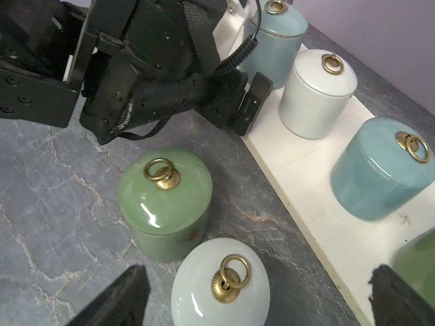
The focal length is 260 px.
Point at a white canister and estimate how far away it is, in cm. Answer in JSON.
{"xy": [205, 318], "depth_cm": 17.8}
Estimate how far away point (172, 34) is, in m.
0.151
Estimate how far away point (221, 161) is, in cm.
36.2
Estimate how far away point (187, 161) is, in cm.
24.3
